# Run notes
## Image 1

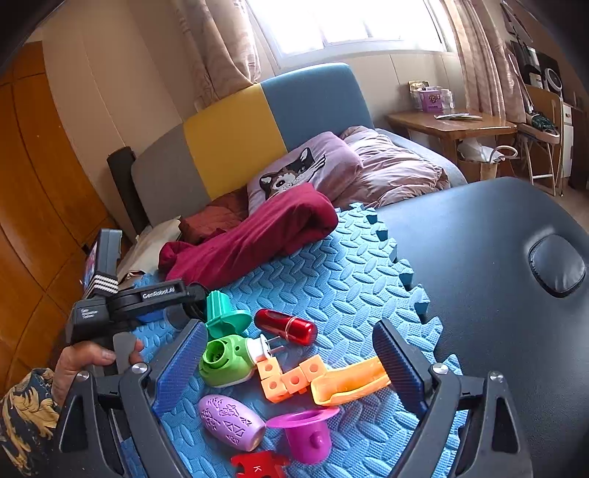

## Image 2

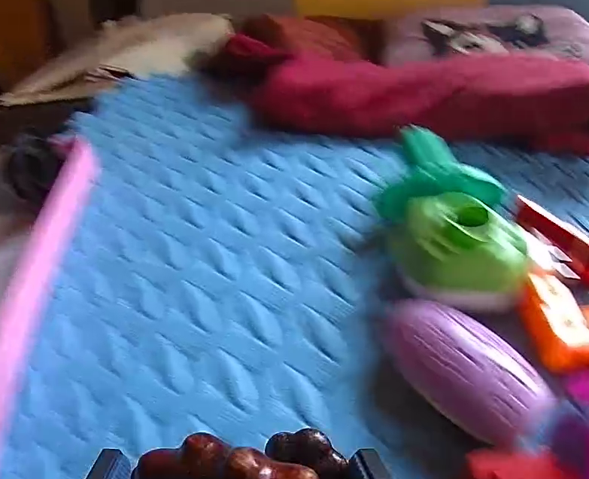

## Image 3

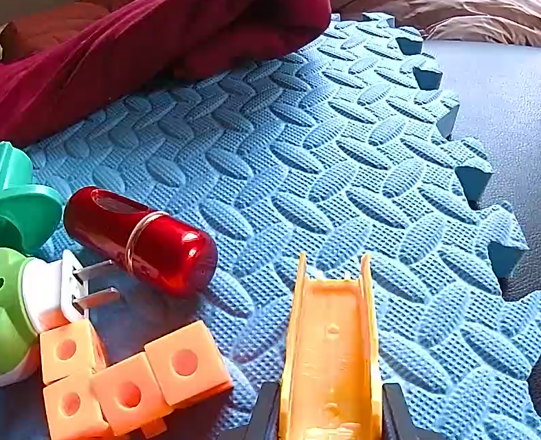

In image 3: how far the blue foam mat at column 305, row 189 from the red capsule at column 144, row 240 7 cm
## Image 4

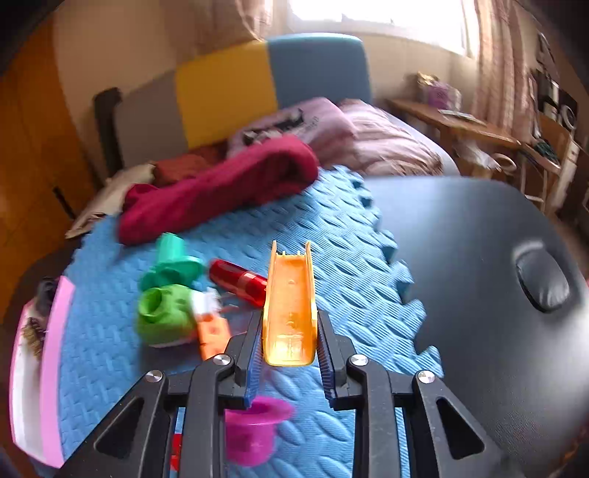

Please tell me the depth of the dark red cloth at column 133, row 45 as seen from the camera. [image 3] 22 cm
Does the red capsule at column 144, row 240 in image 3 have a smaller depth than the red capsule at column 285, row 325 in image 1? yep
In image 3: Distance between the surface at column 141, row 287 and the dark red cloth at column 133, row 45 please 14 cm
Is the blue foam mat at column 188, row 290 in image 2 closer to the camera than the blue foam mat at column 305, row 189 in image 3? nope
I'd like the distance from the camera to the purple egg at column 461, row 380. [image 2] 16 cm
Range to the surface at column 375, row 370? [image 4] 7 cm
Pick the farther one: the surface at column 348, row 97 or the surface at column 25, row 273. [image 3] the surface at column 348, row 97
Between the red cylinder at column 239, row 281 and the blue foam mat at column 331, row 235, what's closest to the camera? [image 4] the red cylinder
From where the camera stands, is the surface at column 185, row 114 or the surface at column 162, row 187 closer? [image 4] the surface at column 162, row 187
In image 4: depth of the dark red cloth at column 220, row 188 26 cm
